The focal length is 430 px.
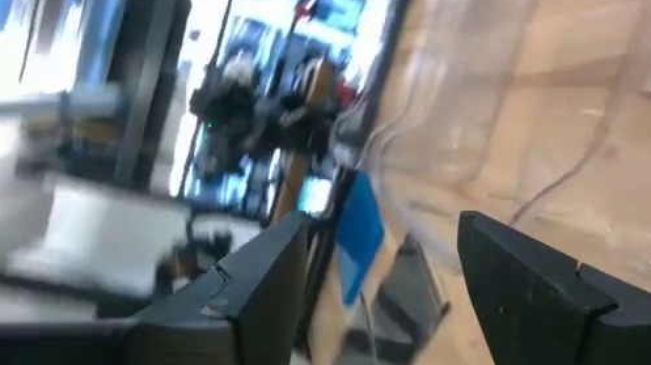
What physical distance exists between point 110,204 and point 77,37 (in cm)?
115.6

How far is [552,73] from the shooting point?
0.30 m

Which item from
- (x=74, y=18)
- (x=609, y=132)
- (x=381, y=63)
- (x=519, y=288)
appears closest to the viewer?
(x=519, y=288)

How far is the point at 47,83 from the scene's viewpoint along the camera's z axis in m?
2.90

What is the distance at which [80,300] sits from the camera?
76.3cm

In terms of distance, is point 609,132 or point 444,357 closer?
point 609,132

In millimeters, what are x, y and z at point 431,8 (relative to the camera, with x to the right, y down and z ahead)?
(149, -244, 577)

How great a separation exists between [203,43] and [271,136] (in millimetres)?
2748

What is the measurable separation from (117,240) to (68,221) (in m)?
0.34

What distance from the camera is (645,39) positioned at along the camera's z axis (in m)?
0.23

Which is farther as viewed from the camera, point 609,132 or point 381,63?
point 381,63

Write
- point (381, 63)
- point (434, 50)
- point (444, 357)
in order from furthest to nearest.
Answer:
point (381, 63) → point (434, 50) → point (444, 357)

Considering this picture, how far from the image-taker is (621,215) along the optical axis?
0.22 meters

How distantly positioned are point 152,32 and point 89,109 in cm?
68.4

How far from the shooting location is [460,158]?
40.1 cm

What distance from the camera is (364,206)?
25.74 inches

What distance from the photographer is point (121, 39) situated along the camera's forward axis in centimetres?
298.3

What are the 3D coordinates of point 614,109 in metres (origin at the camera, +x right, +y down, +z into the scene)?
(0.171, -0.043, 0.237)

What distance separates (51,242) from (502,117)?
11.162 ft

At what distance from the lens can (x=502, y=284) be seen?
3.18 inches

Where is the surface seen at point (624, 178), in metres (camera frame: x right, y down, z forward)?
(0.162, -0.002, 0.220)

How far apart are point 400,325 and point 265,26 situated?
2968mm

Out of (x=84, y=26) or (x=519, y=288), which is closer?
(x=519, y=288)
